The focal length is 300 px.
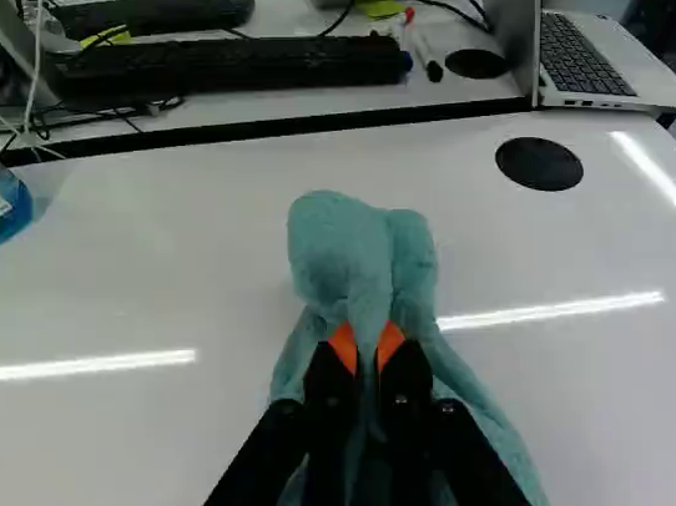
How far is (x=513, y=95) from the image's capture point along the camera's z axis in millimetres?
387

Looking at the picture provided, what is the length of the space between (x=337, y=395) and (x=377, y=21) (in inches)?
24.72

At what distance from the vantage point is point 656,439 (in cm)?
15.1

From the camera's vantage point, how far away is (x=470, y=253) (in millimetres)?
248

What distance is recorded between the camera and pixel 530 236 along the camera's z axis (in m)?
0.254

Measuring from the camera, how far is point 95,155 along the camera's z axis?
0.392 m

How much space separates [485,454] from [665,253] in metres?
0.280

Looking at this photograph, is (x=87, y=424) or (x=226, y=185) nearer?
(x=87, y=424)

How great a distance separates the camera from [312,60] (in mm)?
409

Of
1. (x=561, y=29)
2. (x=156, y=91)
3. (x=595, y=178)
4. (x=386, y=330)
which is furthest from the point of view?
(x=561, y=29)

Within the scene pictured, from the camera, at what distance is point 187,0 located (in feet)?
1.977

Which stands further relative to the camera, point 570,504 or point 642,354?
point 642,354

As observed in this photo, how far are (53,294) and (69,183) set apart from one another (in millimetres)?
147

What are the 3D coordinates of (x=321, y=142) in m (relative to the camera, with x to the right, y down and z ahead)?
(-0.018, -0.125, 0.356)

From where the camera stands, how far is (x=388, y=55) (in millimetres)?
415

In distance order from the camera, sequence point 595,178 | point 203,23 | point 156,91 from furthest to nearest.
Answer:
point 203,23
point 156,91
point 595,178

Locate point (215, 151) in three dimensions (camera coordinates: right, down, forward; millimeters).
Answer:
(-136, -113, 359)

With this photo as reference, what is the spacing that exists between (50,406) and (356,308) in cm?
21.9

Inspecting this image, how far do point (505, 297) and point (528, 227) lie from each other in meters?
0.082

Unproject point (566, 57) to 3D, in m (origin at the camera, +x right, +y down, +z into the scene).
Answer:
(0.320, -0.273, 0.410)

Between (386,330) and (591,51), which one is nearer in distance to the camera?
(386,330)

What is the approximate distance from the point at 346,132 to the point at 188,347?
0.281 metres

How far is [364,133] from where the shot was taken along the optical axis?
0.363m
